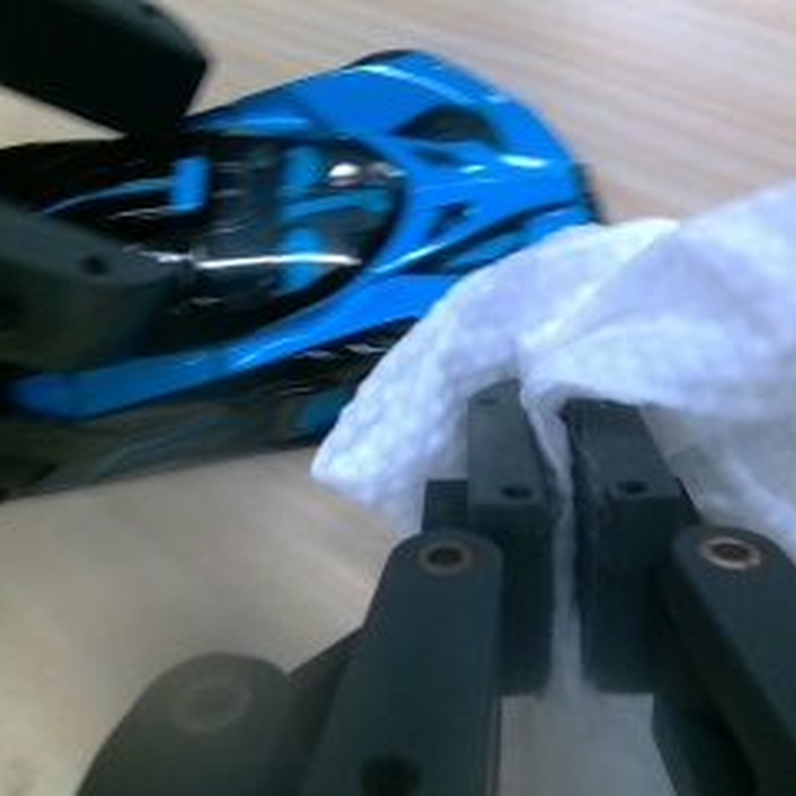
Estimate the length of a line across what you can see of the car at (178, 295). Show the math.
True size ≈ 5.5 cm
Endpoints: (151, 138), (207, 458)
Apparent size = √((207 − 151)² + (458 − 138)²) = 325 px
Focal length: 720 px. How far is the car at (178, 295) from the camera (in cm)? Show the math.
Distance = focal length × true size / apparent size = 720 × 5.5 / 325 = 12.2 cm
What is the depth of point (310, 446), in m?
0.125
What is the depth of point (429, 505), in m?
0.076
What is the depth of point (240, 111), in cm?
13.0
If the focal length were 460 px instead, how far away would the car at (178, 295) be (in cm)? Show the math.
Distance = focal length × true size / apparent size = 460 × 5.5 / 325 = 7.8 cm
